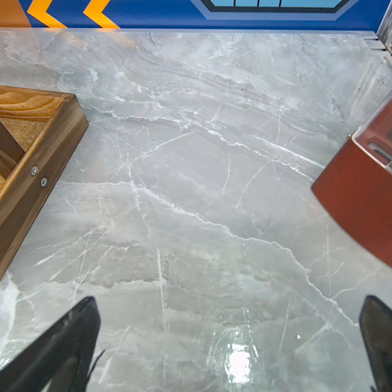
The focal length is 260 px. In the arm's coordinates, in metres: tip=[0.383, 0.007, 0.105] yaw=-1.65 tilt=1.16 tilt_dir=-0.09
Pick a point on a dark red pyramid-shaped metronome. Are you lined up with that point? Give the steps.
Dark red pyramid-shaped metronome: pixel (391, 223)
Spot straight below the gripper: (225, 345)
Error right in the picture ≈ 0.111 m
Error up in the picture ≈ 0.064 m
Picture right, in the arm's axes = (cos(yaw), sin(yaw)) = (cos(-1.65), sin(-1.65)) = (-0.079, -0.997)
Picture up, in the arm's axes = (-sin(yaw), cos(yaw)) = (0.997, -0.079)
Move = error right × picture right + error up × picture up = 0.111 × (-0.079, -0.997) + 0.064 × (0.997, -0.079) = (0.055, -0.116) m
New position = tip + move = (0.383, 0.007) + (0.055, -0.116) = (0.438, -0.109) m
Distance to move = √(0.055² + (-0.116)²) = 0.128 m
Lined up (within 0.02 m)? 0.128 ≥ 0.02, so no
